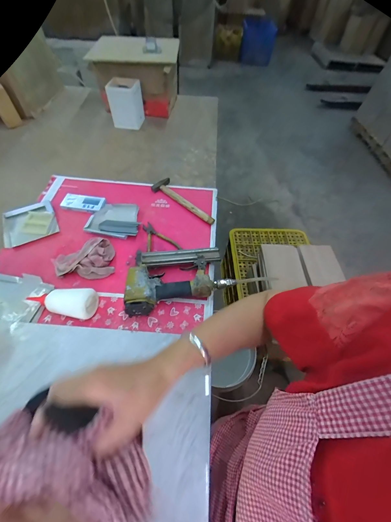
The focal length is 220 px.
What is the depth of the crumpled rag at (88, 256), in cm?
56.9
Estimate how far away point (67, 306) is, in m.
0.472
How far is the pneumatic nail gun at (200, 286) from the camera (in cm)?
53.3
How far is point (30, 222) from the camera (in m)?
0.624
